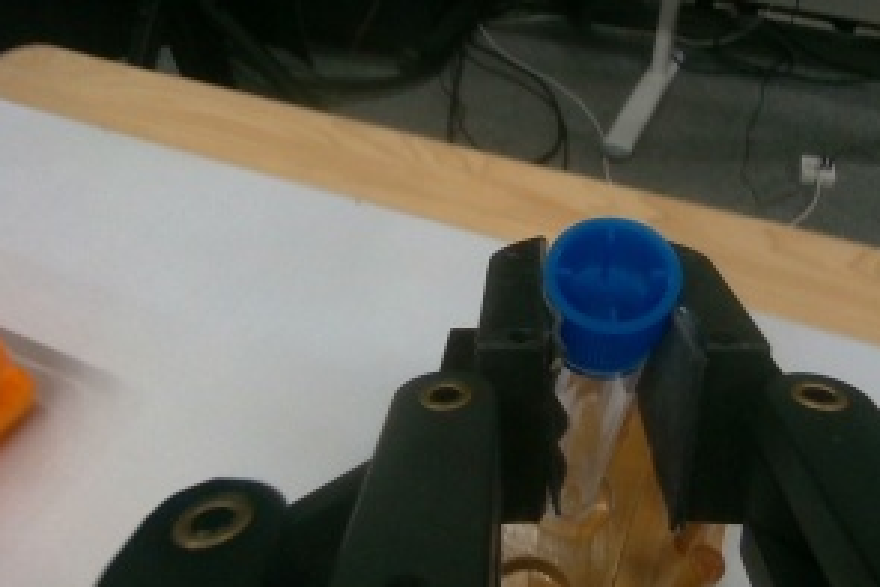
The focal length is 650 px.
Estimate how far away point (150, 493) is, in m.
0.26
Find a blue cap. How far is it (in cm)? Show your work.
Position in the image: (613, 266)
Endpoints: (613, 219), (613, 376)
Apparent size = 376 − 219 = 157 px
Physical size ≈ 2.1 cm
Depth = focal length × physical size / apparent size = 650 × 2.1 / 157 = 8.7 cm
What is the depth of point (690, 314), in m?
0.08
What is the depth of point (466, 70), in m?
1.75
